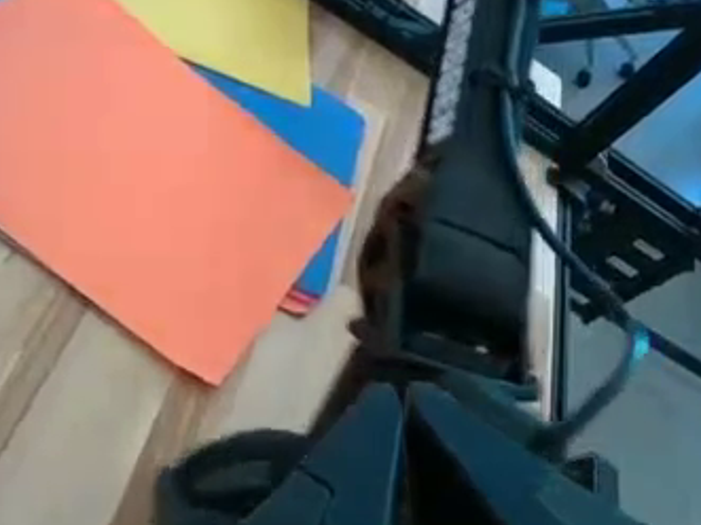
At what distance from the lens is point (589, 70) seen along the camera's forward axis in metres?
2.96

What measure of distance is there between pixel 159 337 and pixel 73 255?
3.10 inches

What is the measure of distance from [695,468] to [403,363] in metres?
2.10

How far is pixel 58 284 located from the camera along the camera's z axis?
0.44 meters

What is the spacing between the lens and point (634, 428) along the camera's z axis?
1982 mm

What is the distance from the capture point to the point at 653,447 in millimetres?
1981

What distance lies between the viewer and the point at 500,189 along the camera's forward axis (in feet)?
1.09

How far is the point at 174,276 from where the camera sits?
0.48 m

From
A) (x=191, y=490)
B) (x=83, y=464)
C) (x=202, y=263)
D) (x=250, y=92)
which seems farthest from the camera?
(x=250, y=92)

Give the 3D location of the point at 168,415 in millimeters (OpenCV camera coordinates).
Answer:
(-116, 97, 428)

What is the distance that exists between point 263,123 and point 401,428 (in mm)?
554

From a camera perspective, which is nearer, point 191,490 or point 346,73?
point 191,490

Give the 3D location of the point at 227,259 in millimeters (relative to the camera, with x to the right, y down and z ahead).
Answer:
(-92, -2, 516)

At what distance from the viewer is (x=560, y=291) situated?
717 mm

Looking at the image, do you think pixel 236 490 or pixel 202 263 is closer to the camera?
pixel 236 490

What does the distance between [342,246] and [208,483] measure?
30.9 cm

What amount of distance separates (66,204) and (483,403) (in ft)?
1.11

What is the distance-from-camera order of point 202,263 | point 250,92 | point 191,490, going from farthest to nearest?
point 250,92 > point 202,263 > point 191,490

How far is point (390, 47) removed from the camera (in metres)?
0.78

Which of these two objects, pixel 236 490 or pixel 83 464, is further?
pixel 83 464

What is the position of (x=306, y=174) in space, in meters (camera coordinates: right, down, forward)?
(-0.039, -0.076, 0.607)

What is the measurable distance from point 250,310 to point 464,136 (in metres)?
0.23

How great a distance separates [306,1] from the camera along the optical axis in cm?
74.7
